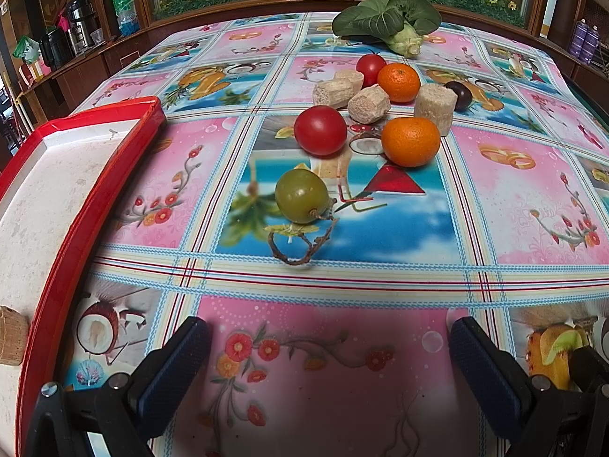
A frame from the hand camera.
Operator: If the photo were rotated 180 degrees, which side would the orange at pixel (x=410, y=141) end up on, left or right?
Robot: Left
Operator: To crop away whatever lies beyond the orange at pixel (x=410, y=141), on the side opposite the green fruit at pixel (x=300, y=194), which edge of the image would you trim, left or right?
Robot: Right
